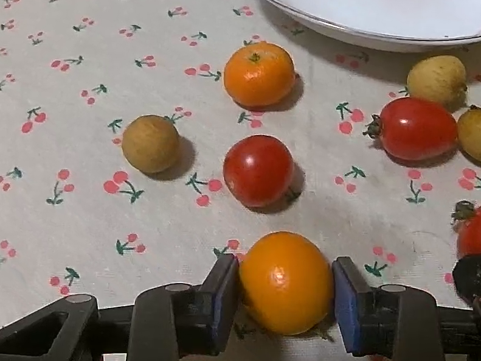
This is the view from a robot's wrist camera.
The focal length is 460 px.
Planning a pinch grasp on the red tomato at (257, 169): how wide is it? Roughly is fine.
3 cm.

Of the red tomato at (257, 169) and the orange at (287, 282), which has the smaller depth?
The orange.

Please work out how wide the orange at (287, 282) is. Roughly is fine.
3 cm.

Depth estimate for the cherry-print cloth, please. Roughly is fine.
18 cm.

